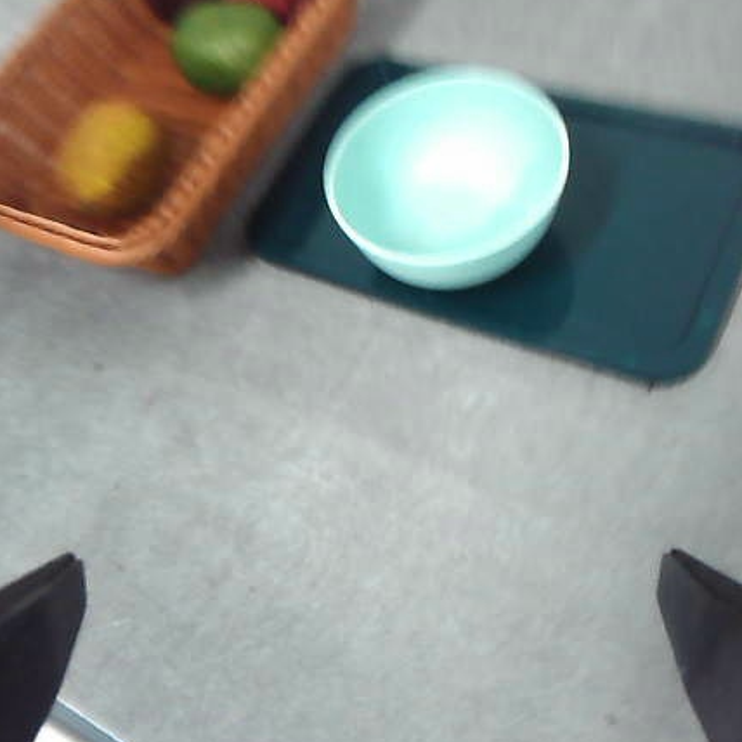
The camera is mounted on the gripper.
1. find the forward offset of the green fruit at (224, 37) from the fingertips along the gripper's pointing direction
Looks like 404mm.
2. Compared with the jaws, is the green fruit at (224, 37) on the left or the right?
Left.
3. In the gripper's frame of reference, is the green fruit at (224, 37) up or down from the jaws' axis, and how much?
Move the gripper 99mm up.
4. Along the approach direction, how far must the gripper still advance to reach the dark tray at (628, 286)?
Still 281mm.
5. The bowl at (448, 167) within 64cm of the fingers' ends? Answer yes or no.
Yes.
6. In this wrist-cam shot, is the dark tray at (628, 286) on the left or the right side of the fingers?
Hmm, right.
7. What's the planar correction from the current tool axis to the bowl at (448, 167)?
Move the gripper 42mm right and 30mm up.
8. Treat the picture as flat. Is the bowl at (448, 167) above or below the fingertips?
In the picture, the bowl at (448, 167) is above the fingertips.
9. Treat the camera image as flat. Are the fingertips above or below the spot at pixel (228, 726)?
In the camera image, the fingertips are above the spot at pixel (228, 726).
